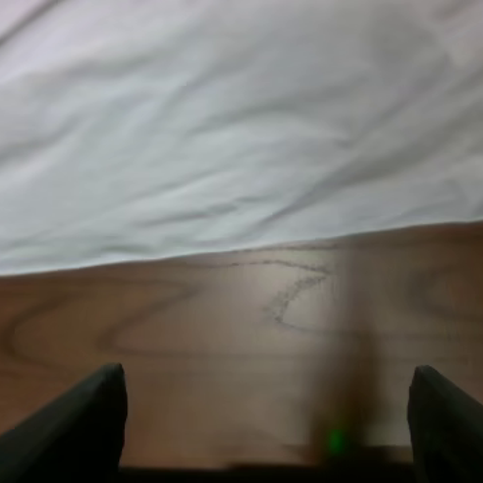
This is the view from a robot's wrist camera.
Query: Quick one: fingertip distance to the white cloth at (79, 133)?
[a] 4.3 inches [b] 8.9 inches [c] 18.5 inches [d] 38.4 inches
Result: b
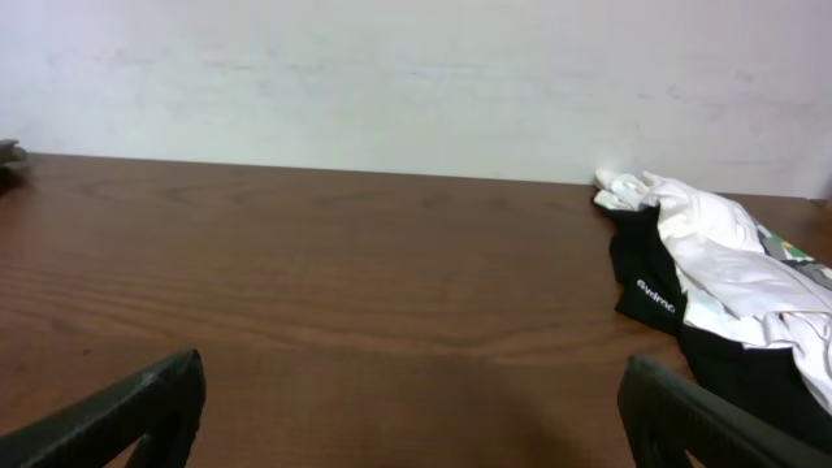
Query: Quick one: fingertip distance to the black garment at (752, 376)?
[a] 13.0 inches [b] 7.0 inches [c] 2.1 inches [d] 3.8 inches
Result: a
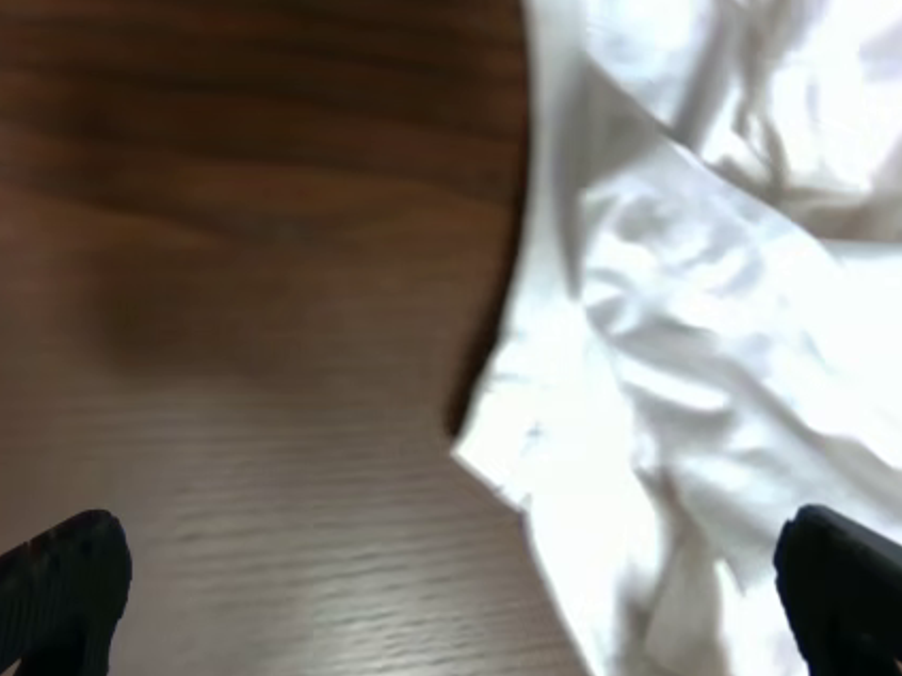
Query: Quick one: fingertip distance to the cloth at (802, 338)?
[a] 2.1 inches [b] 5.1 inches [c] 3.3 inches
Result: b
